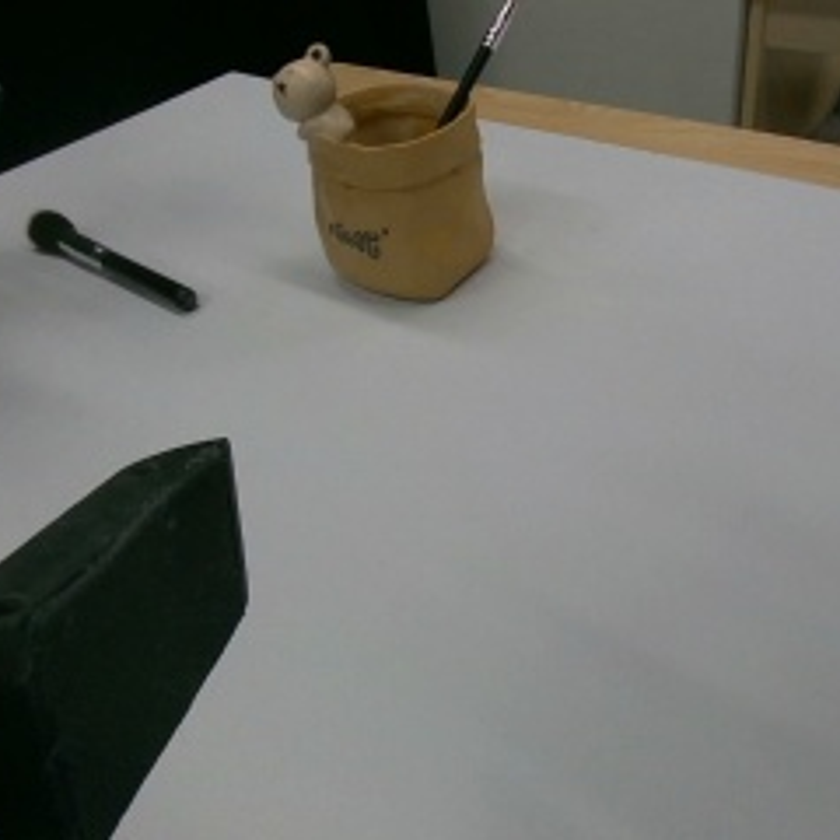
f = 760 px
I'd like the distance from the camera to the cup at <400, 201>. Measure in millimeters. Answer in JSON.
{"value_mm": 323}

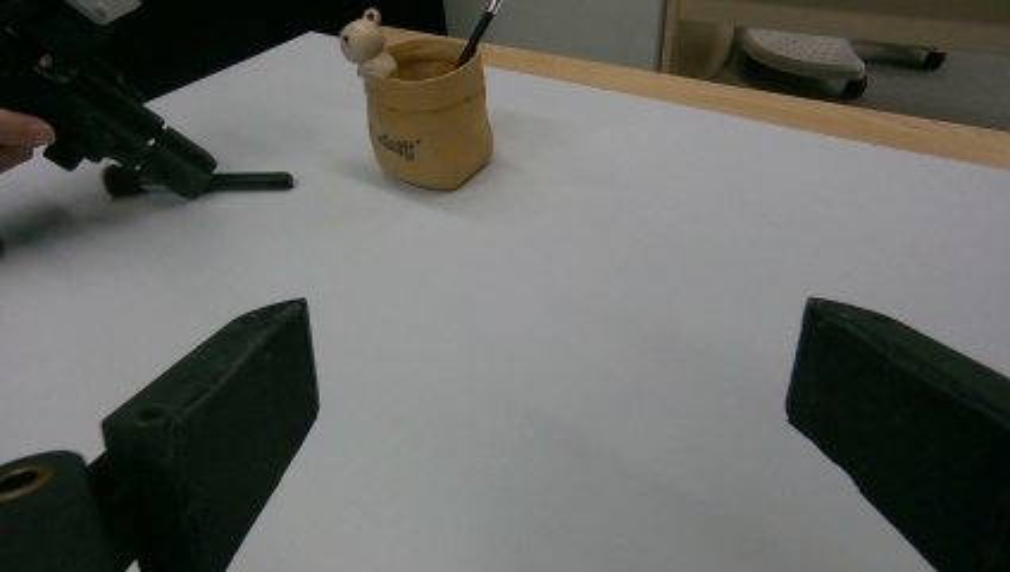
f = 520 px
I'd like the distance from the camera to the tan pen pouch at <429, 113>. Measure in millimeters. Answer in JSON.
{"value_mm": 312}

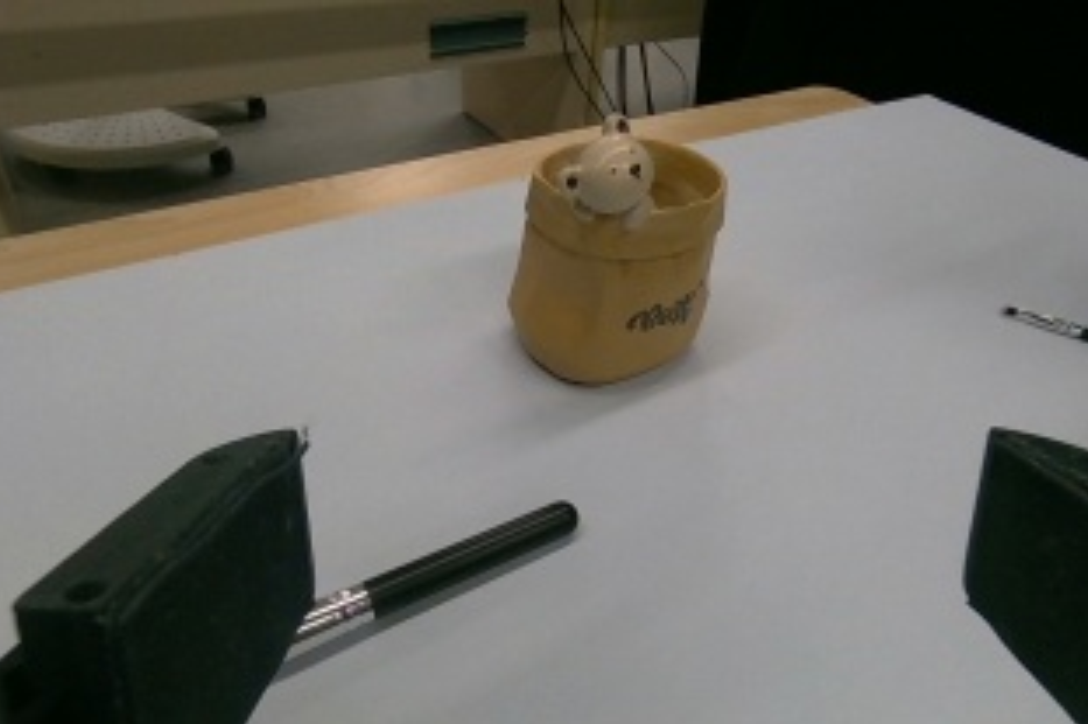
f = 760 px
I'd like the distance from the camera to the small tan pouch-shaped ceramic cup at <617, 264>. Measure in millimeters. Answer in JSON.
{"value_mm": 281}

